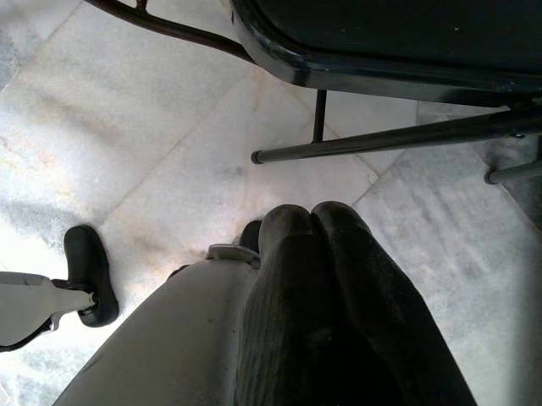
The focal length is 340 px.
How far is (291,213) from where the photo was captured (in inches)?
3.50

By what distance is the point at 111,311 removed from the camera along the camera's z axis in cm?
61.2

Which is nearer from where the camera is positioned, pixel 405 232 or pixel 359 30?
pixel 359 30

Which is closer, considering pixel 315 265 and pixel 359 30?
pixel 315 265

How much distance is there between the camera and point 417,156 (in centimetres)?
62.8

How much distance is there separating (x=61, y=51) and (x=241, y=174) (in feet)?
1.27

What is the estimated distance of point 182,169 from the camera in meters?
0.62

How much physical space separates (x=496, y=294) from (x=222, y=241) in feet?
1.71

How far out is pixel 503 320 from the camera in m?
0.64

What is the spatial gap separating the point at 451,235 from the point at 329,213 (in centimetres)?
63.6

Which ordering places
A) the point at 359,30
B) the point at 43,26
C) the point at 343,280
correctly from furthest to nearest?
the point at 43,26 → the point at 359,30 → the point at 343,280

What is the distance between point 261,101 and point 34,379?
659 millimetres

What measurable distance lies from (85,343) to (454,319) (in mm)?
684

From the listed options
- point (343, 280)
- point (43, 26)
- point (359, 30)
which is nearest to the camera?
point (343, 280)

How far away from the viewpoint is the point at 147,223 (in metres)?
0.62

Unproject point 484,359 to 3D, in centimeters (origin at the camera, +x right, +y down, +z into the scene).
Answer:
(40.5, 30.0, 64.4)

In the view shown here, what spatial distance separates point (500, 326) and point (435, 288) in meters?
0.14

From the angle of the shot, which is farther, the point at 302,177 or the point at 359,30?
the point at 302,177

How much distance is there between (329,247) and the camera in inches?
2.85

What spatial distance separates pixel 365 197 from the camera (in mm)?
631

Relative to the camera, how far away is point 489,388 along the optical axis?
25.46 inches

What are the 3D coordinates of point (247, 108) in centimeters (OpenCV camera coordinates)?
(-4.0, -16.4, 61.6)

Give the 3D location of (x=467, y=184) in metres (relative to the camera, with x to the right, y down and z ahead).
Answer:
(0.363, -0.028, 0.628)
